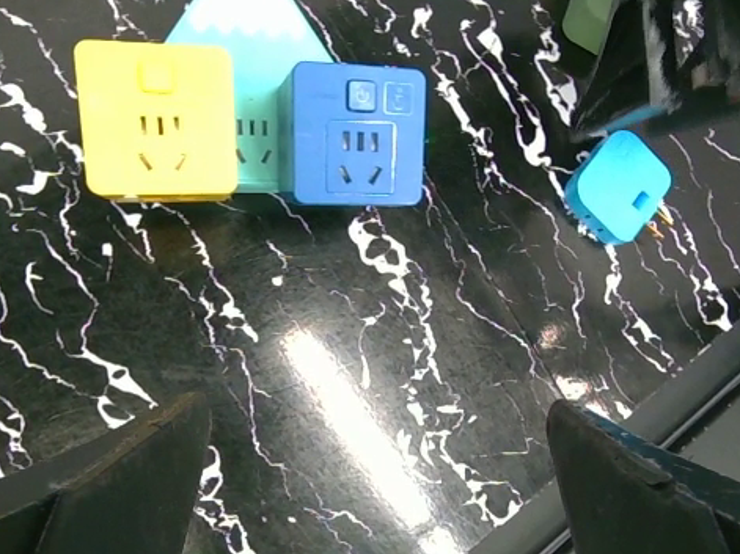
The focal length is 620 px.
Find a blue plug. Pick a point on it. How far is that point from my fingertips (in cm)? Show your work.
Where the fingertips would meet: pixel (379, 416), depth ≈ 14.9 cm
Blue plug: pixel (351, 118), depth ≈ 26.3 cm
Forward = object depth - fingertip depth = 26.3 - 14.9 = 11.4 cm
Right of the fingertips ≈ -1.4 cm
Down from the fingertips ≈ -11.3 cm
Straight-line distance = √(forward² + right² + down²) = √(11.4² + (-1.4)² + (-11.3)²) = 16.1 cm
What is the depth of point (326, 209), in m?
0.356
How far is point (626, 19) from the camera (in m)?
0.317
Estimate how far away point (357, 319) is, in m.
0.356
